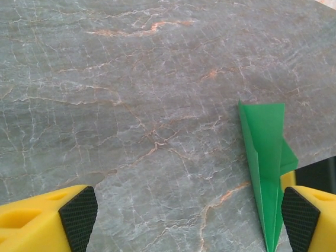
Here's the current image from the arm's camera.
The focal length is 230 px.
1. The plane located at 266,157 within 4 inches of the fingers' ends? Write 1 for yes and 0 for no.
0
